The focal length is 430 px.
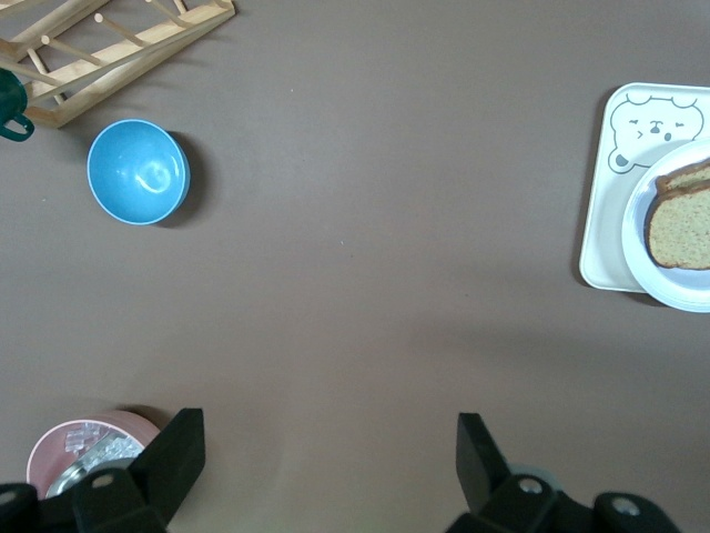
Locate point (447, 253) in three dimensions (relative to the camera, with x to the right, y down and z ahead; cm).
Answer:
(12.3, -2.4, 59.5)

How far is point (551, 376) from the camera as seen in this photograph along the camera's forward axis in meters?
0.611

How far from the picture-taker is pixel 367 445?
0.644 meters

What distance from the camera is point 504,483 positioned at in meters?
0.110

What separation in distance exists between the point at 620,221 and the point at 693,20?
0.839ft

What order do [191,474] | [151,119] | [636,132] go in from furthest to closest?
[151,119] → [636,132] → [191,474]

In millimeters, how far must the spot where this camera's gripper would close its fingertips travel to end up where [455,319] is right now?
468

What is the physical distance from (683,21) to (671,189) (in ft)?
0.699

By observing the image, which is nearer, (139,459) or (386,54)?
(139,459)

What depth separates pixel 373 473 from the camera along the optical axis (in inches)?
25.59

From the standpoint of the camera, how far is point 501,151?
22.46 inches

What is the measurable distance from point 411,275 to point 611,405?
34.4cm

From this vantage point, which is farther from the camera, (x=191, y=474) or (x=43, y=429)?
(x=43, y=429)

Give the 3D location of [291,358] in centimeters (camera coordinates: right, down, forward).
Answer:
(-9.9, 12.7, 63.2)

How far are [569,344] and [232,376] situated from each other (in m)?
0.491

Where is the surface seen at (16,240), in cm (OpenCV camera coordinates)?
(-50.9, -4.6, 63.4)

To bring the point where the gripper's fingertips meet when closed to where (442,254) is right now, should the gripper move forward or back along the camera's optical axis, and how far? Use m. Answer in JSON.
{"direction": "forward", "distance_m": 0.432}

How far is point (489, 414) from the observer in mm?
625

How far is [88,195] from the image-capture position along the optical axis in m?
0.617

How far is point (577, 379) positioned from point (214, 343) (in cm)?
52.8

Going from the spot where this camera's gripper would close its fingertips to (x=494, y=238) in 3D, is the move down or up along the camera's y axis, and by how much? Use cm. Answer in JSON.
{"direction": "up", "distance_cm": 10.8}

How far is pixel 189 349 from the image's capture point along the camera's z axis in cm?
64.1

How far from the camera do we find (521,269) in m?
0.592

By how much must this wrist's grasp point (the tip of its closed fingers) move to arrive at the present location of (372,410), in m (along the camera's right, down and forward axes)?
(0.031, 0.143, 0.471)

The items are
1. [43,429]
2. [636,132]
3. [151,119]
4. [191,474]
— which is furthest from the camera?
[43,429]

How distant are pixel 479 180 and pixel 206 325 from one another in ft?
1.445

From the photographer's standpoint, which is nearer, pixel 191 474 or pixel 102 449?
pixel 191 474
